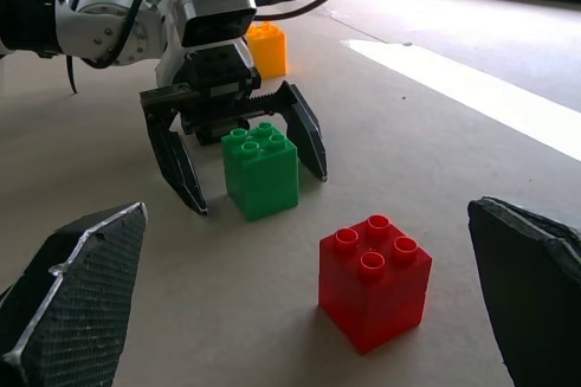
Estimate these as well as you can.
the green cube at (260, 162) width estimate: 3.9 centimetres.
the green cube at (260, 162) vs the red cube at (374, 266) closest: The red cube.
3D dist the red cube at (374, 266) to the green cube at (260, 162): 8.7 centimetres.
